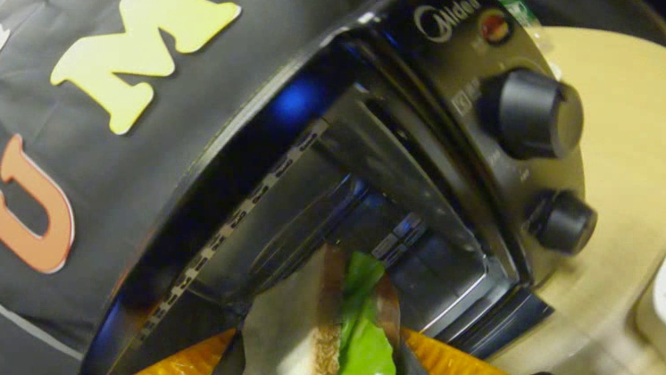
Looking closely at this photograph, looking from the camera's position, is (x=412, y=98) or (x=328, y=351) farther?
(x=328, y=351)

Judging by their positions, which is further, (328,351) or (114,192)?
(114,192)

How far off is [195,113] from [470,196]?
1.383ft

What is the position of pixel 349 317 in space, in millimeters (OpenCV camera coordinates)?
(8, 64, 114)

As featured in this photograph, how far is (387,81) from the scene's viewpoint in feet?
0.221

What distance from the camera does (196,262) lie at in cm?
7.1

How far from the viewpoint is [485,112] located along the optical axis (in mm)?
69

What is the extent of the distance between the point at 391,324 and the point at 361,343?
0.021 metres

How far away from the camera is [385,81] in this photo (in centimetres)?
6.8

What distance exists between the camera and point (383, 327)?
0.378 feet

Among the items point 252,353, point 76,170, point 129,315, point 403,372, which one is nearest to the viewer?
point 129,315

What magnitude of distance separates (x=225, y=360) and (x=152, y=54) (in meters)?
0.499

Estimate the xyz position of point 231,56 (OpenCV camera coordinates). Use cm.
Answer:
(-15.2, -24.1, 38.9)

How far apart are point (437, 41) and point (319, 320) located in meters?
0.117

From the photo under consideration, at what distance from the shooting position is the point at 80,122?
1.109 ft

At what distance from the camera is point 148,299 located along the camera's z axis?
0.222 ft

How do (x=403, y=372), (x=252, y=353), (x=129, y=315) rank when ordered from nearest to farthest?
1. (x=129, y=315)
2. (x=403, y=372)
3. (x=252, y=353)

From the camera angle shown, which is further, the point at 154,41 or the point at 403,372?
the point at 154,41

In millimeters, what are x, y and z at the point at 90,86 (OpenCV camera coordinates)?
(-411, -226, 332)

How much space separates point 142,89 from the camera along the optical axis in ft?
1.212

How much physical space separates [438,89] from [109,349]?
0.150 m

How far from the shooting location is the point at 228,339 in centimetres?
11.6

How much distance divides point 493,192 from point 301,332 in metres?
0.098
